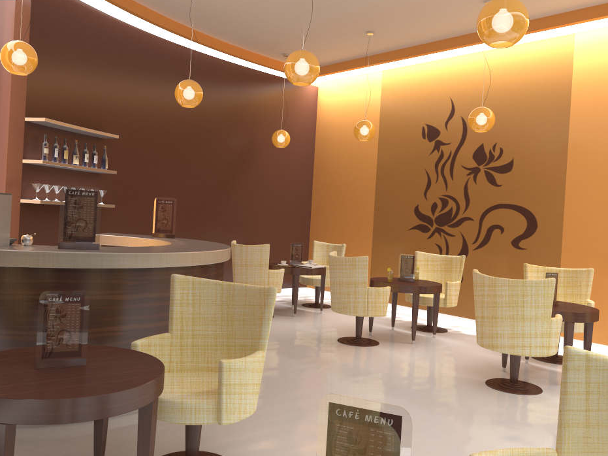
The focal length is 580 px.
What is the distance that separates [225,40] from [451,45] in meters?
3.32

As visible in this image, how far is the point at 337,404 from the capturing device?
128 cm

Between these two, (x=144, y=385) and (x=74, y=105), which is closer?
(x=144, y=385)

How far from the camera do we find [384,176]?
9419 millimetres

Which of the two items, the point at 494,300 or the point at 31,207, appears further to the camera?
the point at 31,207

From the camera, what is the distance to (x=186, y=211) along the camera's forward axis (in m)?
8.69

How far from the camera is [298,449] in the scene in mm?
3497

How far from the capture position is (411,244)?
8993mm

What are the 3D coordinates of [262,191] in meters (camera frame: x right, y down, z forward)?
(-0.70, -0.62, 9.87)

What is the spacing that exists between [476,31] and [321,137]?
356 centimetres

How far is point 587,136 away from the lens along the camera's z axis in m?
7.09

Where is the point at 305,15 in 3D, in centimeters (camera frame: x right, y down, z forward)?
(2, -275, 746)

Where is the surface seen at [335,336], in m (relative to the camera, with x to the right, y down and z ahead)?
(0.37, 1.29, 6.89)

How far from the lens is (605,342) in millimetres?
6883

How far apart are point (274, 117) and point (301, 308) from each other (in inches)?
132

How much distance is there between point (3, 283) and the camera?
11.4 feet

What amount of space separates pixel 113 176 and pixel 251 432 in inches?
188

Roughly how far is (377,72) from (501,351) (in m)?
5.92

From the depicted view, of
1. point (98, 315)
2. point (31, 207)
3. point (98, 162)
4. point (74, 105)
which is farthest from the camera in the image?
point (98, 162)

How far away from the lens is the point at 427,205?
879 cm

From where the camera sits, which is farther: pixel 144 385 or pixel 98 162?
pixel 98 162

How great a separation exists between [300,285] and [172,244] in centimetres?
581

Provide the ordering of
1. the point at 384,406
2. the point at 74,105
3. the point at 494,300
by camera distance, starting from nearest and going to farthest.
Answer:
the point at 384,406 → the point at 494,300 → the point at 74,105
